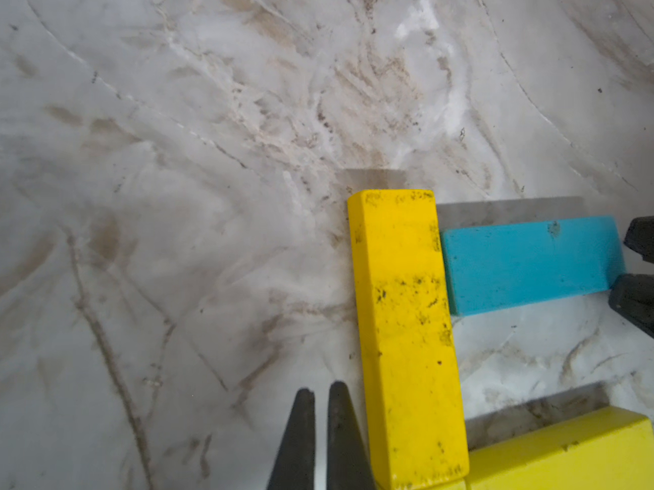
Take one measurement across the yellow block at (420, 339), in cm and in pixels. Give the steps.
Physical size ≈ 3.2 cm
Edges: (361, 345), (452, 336)
Apparent size = √((452 − 361)² + (345 − 336)²) = 91 px
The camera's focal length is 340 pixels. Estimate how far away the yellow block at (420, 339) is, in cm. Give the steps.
Distance from the camera = focal length × physical size / apparent size = 340 × 3.2 / 91 = 12.0 cm
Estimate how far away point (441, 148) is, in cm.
14.8
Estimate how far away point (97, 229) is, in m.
0.11
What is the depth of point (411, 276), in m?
0.12
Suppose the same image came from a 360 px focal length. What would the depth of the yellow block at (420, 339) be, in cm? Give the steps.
Distance from the camera = focal length × physical size / apparent size = 360 × 3.2 / 91 = 12.7 cm
